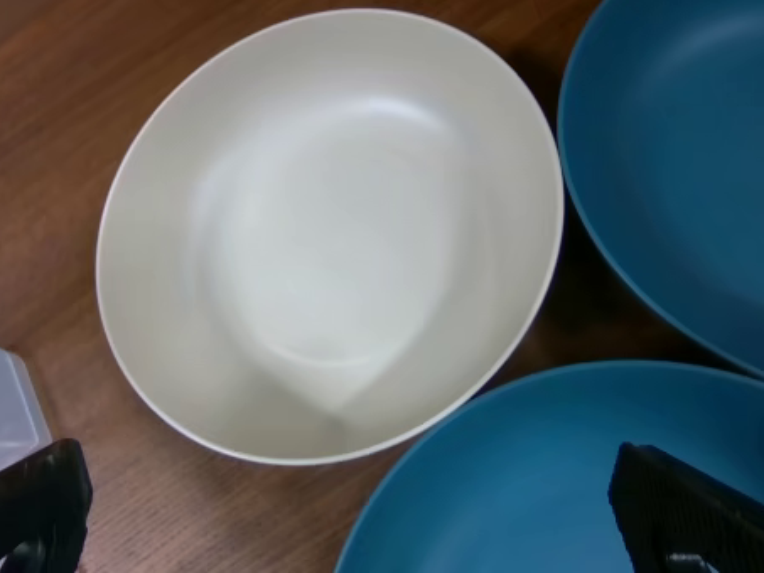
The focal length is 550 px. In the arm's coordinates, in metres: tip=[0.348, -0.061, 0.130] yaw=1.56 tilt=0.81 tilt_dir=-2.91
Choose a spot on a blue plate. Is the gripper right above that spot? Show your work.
Blue plate: pixel (488, 503)
Where the gripper would land: (438, 468)
Offset right in the picture ≈ 0.015 m
Offset up in the picture ≈ -0.013 m
Picture right, in the arm's axes = (cos(yaw), sin(yaw)) = (cos(1.56), sin(1.56)) = (0.011, 1.000)
Picture up, in the arm's axes = (-sin(yaw), cos(yaw)) = (-1.000, 0.011)
Move = offset right · picture right + offset up · picture up = 0.015 · (0.011, 1.000) + (-0.013) · (-1.000, 0.011) = (0.013, 0.015) m
New position = tip + move = (0.348, -0.061) + (0.013, 0.015) = (0.361, -0.046) m
Length of the move = √(0.013² + 0.015²) = 0.01985 m
Lined up (within 0.02 m)? 0.01985 < 0.02, so yes
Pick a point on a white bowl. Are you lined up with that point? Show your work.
White bowl: pixel (333, 213)
Where the gripper would land: (438, 468)
Offset right in the picture ≈ -0.053 m
Offset up in the picture ≈ 0.120 m
Picture right, in the arm's axes = (cos(yaw), sin(yaw)) = (cos(1.56), sin(1.56)) = (0.011, 1.000)
Picture up, in the arm's axes = (-sin(yaw), cos(yaw)) = (-1.000, 0.011)
Move = offset right · picture right + offset up · picture up = -0.053 · (0.011, 1.000) + 0.120 · (-1.000, 0.011) = (-0.121, -0.052) m
New position = tip + move = (0.348, -0.061) + (-0.121, -0.052) = (0.227, -0.113) m
Length of the move = √((-0.121)² + (-0.052)²) = 0.132 m
Lined up (within 0.02 m)? 0.132 ≥ 0.02, so no
